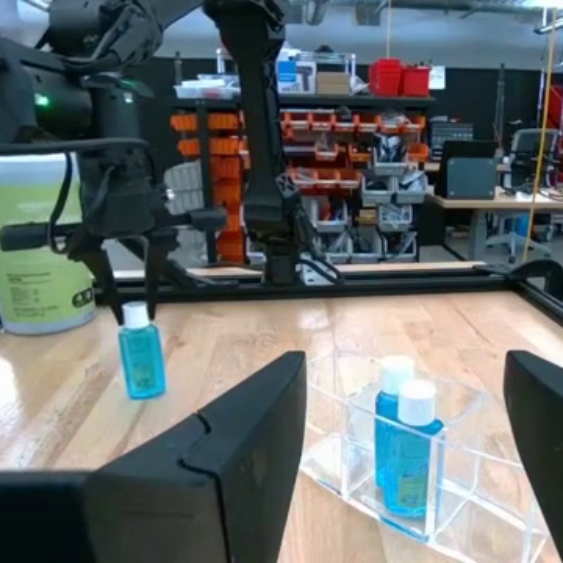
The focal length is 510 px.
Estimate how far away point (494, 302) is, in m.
0.75
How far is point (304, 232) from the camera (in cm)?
74.2
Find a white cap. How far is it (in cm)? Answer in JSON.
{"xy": [415, 404], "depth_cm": 30.2}
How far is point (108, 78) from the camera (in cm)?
40.6
